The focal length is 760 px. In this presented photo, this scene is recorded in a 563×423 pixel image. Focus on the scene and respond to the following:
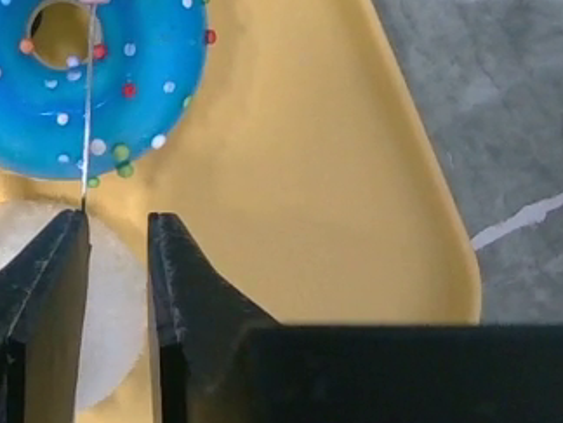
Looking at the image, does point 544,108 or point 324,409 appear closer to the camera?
point 324,409

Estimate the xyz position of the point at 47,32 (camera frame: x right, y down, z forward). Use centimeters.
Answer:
(-5.5, -4.2, 16.9)

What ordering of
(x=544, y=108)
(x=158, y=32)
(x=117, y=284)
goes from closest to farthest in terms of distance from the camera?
(x=158, y=32) < (x=117, y=284) < (x=544, y=108)

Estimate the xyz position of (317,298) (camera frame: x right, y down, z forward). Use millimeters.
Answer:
(8, 23, 213)

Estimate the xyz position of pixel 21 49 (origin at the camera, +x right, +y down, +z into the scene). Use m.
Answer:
(-0.057, -0.035, 0.157)

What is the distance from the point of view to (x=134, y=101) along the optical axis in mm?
165

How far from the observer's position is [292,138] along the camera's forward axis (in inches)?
7.89

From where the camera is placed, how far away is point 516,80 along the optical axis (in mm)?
211

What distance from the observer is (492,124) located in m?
0.213

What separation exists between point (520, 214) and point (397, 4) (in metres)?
0.067

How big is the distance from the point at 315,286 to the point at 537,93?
0.078 m

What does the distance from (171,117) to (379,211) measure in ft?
0.221

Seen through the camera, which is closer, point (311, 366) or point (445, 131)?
point (311, 366)

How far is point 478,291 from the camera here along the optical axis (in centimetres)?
21.2

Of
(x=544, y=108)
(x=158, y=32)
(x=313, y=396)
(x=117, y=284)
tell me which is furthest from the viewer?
(x=544, y=108)

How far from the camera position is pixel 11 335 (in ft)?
0.281

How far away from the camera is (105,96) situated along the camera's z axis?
0.535ft

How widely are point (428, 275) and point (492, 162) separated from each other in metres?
0.035

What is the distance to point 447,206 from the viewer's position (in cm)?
20.6

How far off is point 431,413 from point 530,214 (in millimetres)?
189

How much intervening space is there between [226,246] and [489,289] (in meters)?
0.075

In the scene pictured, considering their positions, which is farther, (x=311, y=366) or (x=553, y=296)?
(x=553, y=296)

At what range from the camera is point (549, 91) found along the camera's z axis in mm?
214
